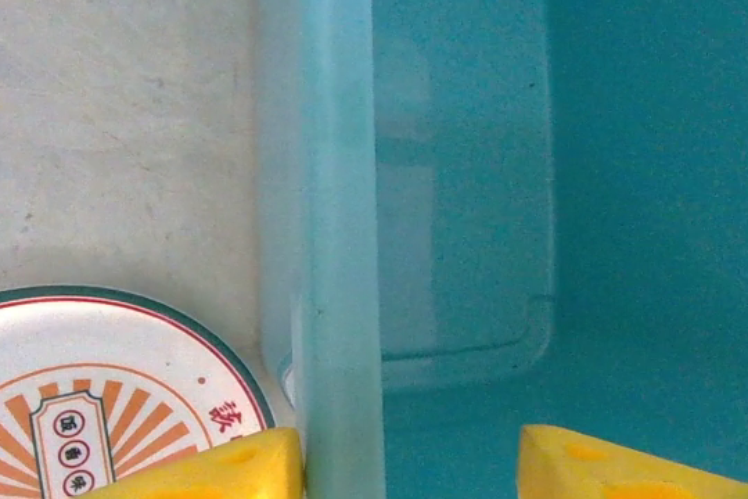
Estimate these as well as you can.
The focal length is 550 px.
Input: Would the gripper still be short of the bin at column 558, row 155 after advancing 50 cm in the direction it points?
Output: No.
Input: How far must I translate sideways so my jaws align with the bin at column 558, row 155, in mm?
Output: For the bin at column 558, row 155: 93 mm right.
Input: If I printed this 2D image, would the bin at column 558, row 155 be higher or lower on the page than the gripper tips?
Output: In the 2D image, the bin at column 558, row 155 appears higher than the gripper tips.
